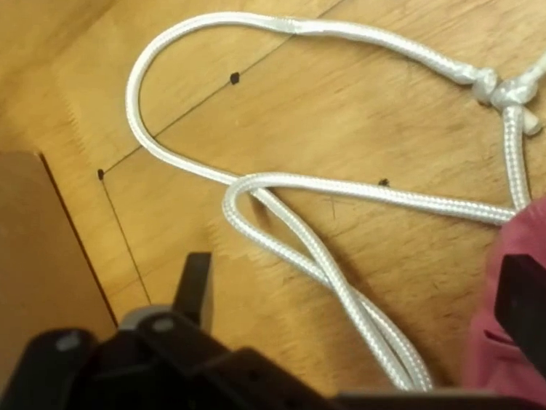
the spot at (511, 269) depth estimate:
15.4 centimeters
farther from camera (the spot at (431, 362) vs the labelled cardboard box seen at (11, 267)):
the labelled cardboard box seen at (11, 267)
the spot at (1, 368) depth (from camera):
22.5 centimeters
